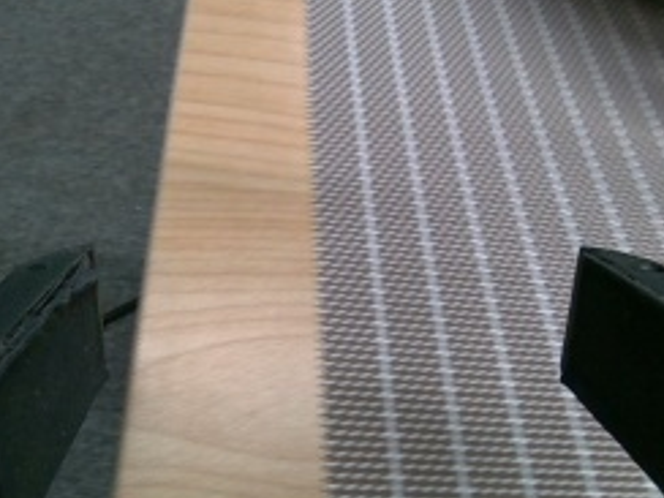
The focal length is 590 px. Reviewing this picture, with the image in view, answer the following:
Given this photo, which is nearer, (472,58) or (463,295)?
(463,295)

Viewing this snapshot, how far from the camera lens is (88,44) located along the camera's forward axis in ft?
3.344

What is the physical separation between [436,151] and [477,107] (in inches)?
0.90

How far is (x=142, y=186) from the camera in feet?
2.936

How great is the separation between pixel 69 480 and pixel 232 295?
649mm

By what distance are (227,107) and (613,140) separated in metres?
0.108

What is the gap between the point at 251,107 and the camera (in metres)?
0.148

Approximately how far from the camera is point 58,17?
103.9cm

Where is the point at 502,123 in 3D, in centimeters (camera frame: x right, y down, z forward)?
(4.6, -3.4, 16.5)

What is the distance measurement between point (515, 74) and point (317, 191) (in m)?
0.079

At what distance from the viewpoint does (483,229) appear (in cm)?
14.4

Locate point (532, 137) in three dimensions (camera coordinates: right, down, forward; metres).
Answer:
(0.054, -0.030, 0.165)

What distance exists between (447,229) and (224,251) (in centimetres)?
5.3

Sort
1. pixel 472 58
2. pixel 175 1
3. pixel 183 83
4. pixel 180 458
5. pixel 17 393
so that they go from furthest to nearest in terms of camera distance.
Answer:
pixel 175 1
pixel 472 58
pixel 183 83
pixel 180 458
pixel 17 393

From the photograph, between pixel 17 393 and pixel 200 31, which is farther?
pixel 200 31

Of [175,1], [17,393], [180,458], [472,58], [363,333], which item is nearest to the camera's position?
[17,393]

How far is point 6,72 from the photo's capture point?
946 mm

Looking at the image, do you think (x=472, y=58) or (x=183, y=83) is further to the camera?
(x=472, y=58)

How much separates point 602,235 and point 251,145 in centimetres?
8.9

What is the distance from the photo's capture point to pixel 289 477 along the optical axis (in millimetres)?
104

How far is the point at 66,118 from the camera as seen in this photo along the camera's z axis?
3.042 feet

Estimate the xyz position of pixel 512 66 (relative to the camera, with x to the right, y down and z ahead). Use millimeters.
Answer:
(53, -54, 179)

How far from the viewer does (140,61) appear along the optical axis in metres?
1.028
